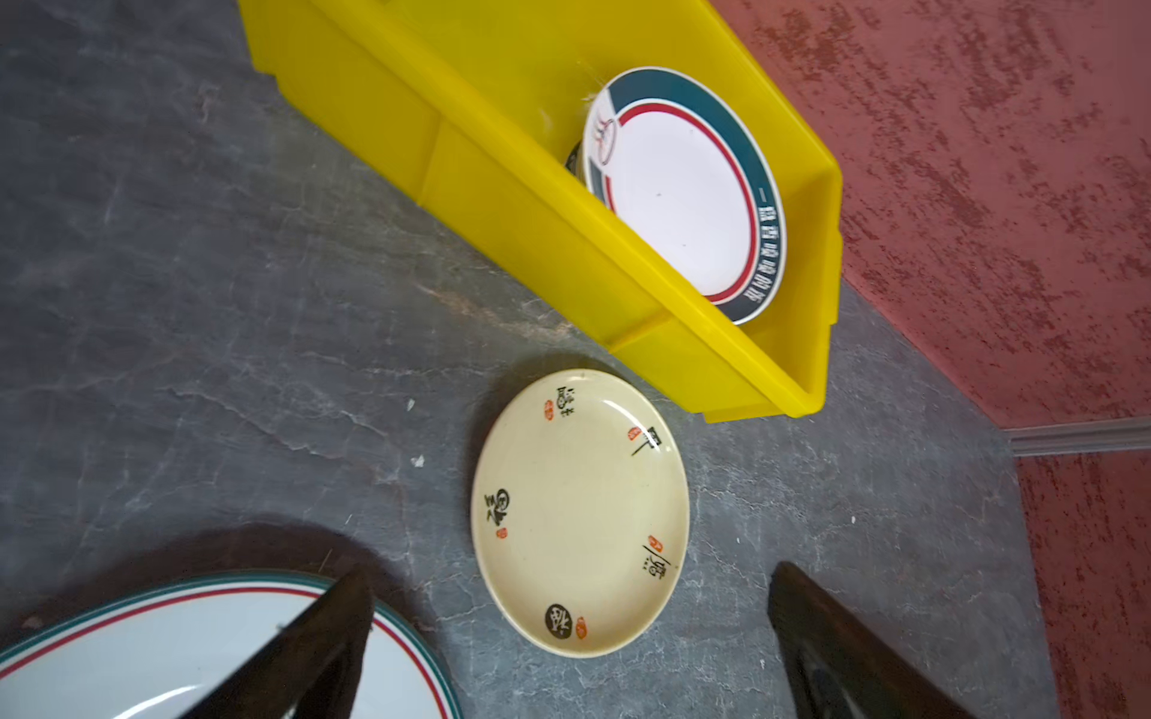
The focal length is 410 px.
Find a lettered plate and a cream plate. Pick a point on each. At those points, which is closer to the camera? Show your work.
Lettered plate: at (673, 166), depth ≈ 30.8 cm
Cream plate: at (581, 483), depth ≈ 25.9 cm
Comparison: 25.9 < 30.8
Closer to the camera: cream plate
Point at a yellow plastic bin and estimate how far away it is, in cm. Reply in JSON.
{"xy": [453, 88], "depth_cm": 17.0}
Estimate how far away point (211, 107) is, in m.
0.210
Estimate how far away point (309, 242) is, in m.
0.218
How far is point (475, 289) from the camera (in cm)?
25.9
